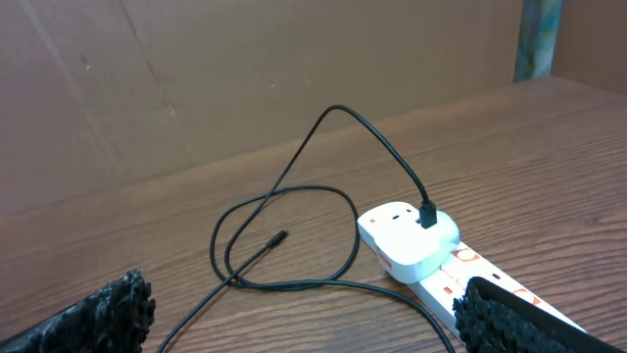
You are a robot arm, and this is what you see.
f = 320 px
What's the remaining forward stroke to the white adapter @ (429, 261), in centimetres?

Around 13.2 centimetres forward.

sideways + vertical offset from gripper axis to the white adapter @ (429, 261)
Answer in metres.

Move 0.095 metres right and 0.098 metres down.

